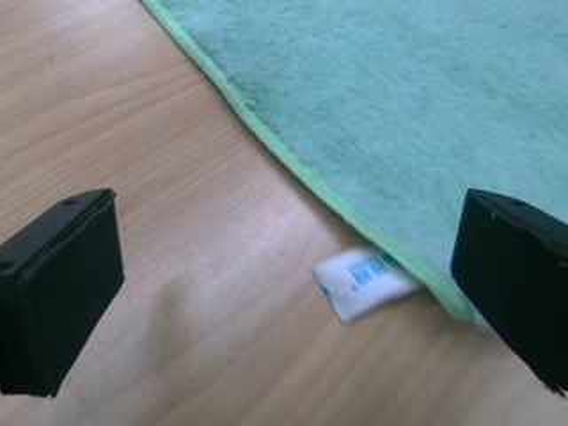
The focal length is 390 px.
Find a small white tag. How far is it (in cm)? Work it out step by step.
Location: (362, 279)
Opposite edges: (326, 298), (396, 263)
Size in pixels = √((396 − 326)² + (298 − 263)²) = 78 px
Physical size ≈ 2.7 cm
Distance from the camera = focal length × physical size / size in pixels = 390 × 2.7 / 78 = 13.5 cm
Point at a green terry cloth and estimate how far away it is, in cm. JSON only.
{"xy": [416, 102], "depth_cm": 16.3}
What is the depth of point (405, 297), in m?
0.13
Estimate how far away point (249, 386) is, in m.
0.12
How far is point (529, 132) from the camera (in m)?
0.16
